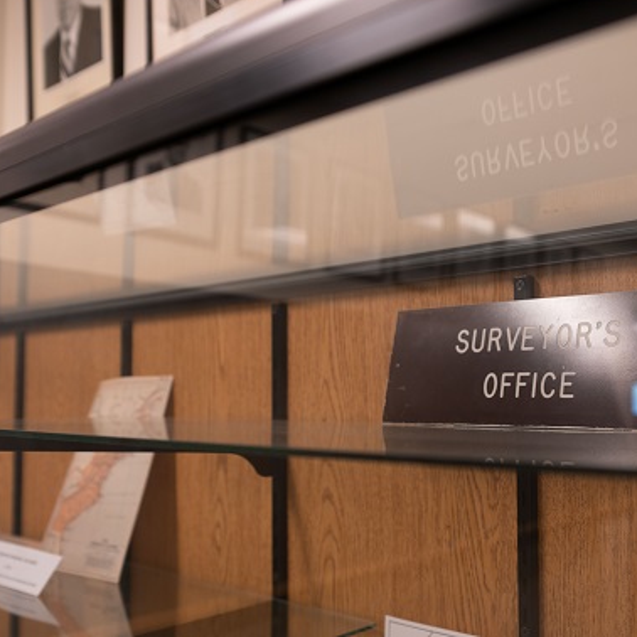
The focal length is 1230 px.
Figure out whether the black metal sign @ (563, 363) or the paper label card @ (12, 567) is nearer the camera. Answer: black metal sign
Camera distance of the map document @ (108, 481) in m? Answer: 1.35
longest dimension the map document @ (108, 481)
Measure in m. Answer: 0.23
